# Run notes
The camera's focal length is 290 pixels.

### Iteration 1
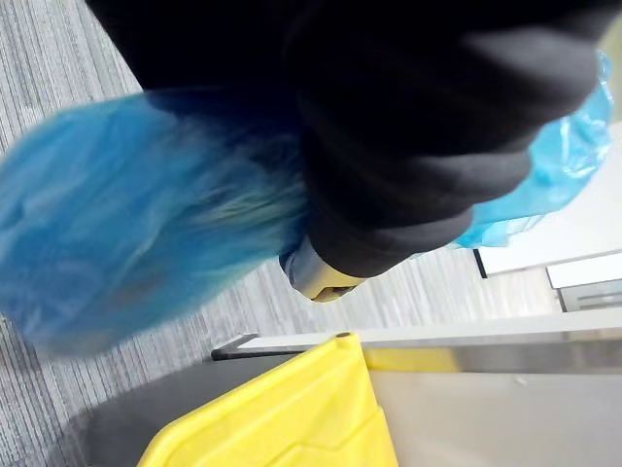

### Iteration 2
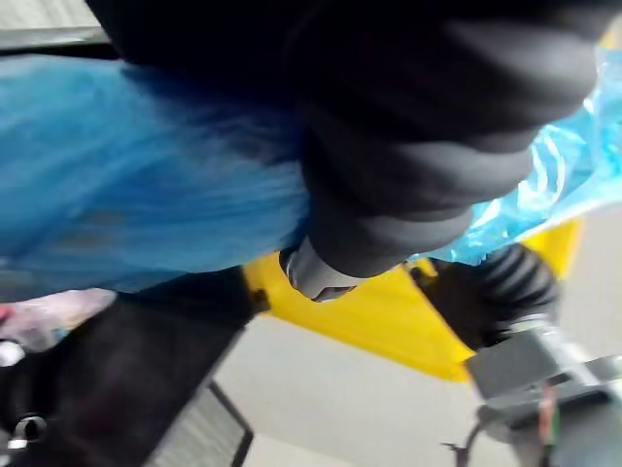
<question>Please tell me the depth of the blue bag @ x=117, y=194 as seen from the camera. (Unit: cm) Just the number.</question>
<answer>8.4</answer>
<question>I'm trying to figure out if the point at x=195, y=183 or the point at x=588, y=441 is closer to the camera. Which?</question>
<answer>point at x=195, y=183</answer>
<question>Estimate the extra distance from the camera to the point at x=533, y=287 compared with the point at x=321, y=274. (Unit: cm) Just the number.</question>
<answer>5.8</answer>
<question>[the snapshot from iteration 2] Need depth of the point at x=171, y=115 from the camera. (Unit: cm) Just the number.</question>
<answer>7.6</answer>
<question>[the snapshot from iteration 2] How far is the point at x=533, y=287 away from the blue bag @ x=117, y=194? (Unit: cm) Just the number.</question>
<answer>19.7</answer>
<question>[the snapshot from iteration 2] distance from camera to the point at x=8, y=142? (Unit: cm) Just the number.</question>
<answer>7.2</answer>
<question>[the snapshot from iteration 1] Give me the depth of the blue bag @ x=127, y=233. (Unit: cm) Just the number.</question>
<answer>9.8</answer>
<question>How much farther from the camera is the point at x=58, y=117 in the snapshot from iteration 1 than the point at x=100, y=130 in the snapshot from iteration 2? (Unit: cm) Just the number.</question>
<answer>2.4</answer>
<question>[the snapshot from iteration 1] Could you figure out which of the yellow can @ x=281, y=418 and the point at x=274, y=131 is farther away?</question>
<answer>yellow can @ x=281, y=418</answer>
